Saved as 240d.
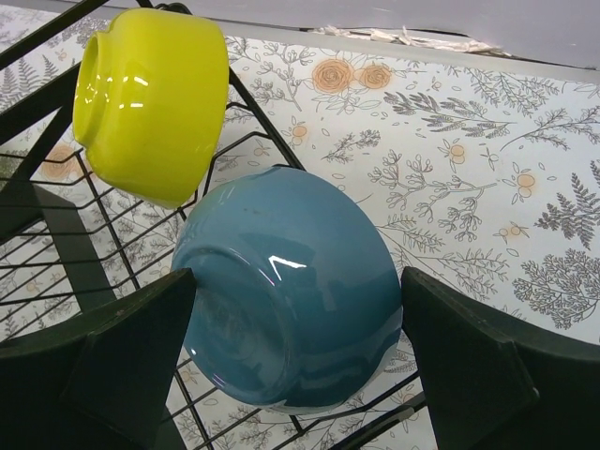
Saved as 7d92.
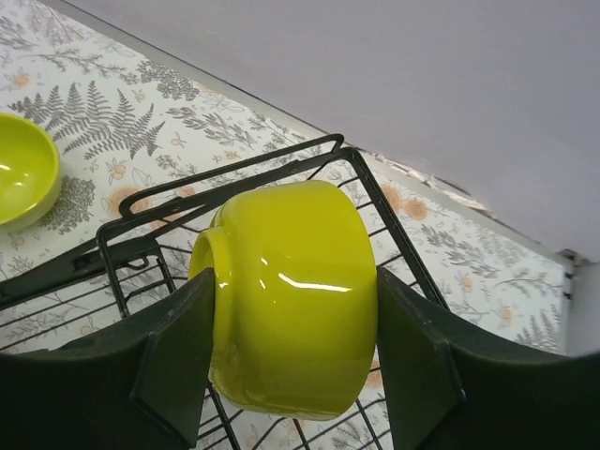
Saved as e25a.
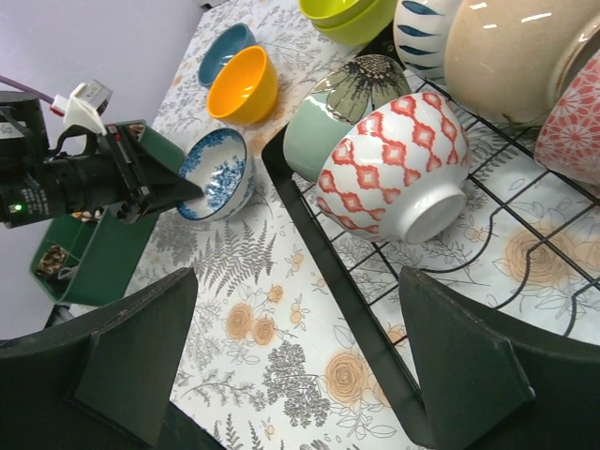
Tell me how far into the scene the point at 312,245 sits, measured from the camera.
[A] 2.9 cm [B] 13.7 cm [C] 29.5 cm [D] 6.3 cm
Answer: [C]
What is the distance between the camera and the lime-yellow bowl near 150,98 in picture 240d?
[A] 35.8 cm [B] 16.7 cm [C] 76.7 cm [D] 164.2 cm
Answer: [B]
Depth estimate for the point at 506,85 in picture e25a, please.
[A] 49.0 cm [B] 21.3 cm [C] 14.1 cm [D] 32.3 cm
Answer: [B]
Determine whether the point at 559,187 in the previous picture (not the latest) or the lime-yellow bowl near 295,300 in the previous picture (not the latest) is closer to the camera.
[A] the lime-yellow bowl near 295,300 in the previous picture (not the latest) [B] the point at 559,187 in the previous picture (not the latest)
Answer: [A]
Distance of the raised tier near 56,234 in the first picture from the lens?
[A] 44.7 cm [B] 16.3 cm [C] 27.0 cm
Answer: [C]
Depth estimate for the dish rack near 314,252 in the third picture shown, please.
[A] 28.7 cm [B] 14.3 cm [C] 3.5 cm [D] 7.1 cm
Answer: [A]
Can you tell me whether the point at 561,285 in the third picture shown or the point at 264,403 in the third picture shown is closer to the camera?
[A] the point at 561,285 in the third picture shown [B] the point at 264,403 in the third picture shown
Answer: [A]
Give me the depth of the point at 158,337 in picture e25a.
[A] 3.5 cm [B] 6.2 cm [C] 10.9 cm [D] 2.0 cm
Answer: [C]
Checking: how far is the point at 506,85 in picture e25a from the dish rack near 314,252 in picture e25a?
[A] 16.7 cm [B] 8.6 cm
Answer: [A]
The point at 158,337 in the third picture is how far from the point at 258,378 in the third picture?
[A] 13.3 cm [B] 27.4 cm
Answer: [B]
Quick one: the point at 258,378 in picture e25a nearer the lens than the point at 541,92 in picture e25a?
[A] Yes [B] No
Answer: [B]
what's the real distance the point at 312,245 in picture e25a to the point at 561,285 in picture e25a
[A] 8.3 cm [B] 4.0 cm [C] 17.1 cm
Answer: [C]
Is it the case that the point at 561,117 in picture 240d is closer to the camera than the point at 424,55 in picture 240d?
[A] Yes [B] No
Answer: [A]
